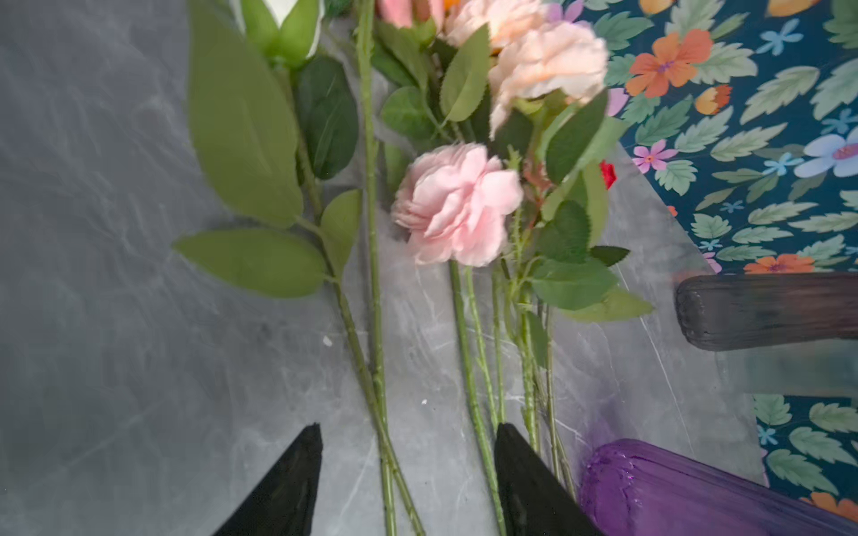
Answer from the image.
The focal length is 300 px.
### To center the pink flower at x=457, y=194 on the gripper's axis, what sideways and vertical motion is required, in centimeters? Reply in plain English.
Centering the claw on the pink flower at x=457, y=194 means moving it 2.5cm right and 5.2cm up.

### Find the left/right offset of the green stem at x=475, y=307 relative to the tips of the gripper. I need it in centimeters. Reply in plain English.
Relative to the jaws, the side-to-side position of the green stem at x=475, y=307 is 4.8cm right.

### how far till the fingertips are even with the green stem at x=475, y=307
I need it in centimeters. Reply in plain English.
Along where the gripper points, the separation between its tips and the green stem at x=475, y=307 is 12.1cm.

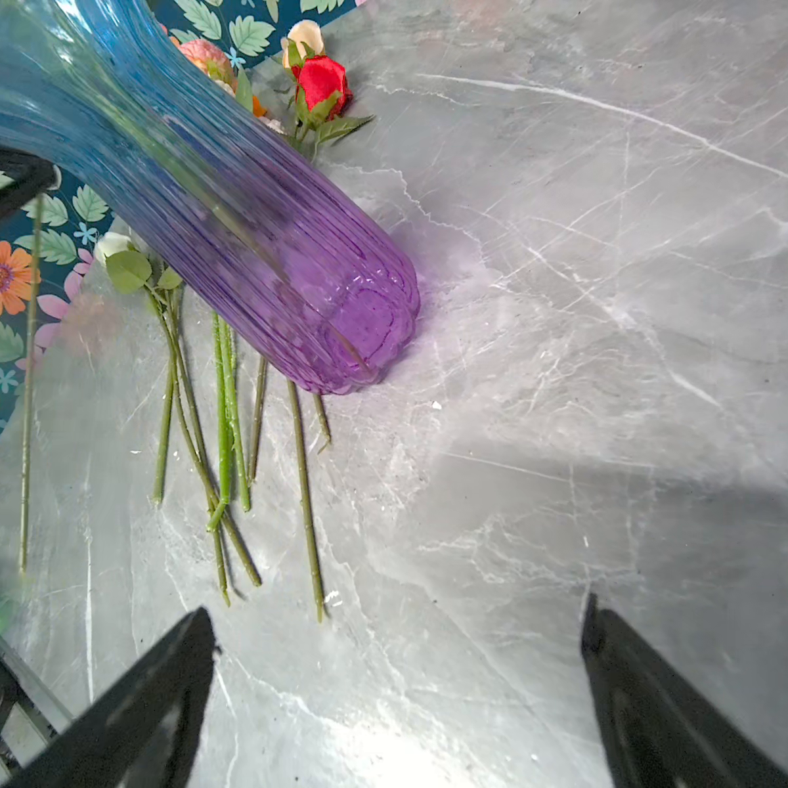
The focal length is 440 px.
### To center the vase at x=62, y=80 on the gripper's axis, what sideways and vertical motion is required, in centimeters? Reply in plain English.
Centering the claw on the vase at x=62, y=80 means moving it 10.8cm left and 10.5cm up.

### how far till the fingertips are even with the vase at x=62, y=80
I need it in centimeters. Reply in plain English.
Along where the gripper points, the separation between its tips and the vase at x=62, y=80 is 11.0cm.

